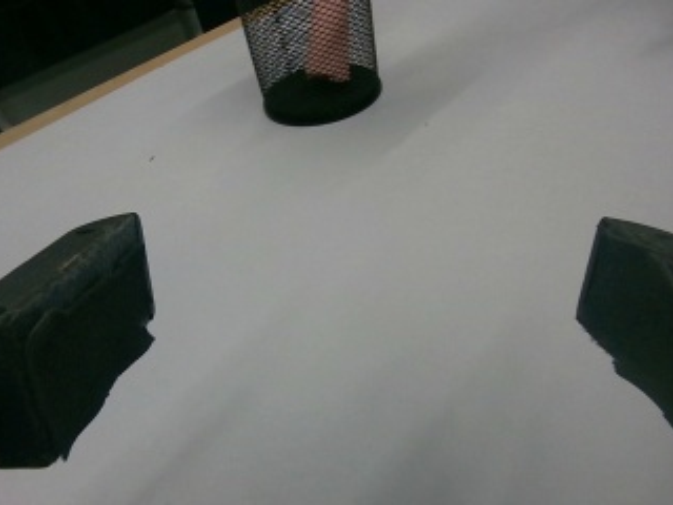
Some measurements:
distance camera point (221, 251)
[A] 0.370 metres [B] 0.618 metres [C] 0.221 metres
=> C
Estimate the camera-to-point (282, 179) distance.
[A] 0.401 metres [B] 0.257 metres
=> B
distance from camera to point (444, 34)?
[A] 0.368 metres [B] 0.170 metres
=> A
